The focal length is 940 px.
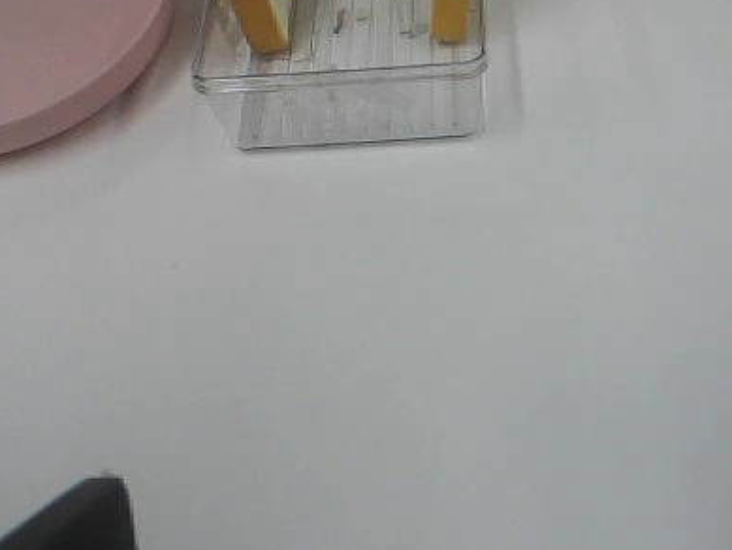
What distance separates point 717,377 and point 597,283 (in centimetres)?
6.2

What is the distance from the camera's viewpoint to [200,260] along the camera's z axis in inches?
16.65

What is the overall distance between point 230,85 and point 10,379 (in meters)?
0.154

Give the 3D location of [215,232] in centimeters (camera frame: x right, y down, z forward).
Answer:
(-6.7, -1.9, 43.1)

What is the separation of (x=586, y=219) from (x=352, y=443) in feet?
0.467

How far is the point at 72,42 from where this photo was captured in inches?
20.24

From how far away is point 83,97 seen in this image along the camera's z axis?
463 mm

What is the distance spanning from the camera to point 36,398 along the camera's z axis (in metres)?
0.393

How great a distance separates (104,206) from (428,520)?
0.713ft

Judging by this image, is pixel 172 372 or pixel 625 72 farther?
pixel 625 72

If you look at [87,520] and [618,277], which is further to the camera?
[618,277]

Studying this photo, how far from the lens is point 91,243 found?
437 mm

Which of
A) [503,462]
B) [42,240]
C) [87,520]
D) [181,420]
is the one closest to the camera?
[87,520]

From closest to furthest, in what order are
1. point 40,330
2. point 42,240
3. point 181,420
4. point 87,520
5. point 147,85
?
point 87,520
point 181,420
point 40,330
point 42,240
point 147,85

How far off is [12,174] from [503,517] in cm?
28.9

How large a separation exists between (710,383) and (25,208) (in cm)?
31.6

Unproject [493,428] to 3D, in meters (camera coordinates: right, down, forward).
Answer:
(0.049, 0.059, 0.355)

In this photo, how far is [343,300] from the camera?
1.312 feet

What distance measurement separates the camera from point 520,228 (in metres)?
0.408

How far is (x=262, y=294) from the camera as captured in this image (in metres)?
0.407

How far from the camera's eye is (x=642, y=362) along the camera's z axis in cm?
36.2

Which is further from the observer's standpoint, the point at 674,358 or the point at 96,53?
the point at 96,53

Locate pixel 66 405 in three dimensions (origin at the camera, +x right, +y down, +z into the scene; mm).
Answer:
(-119, 52, 389)
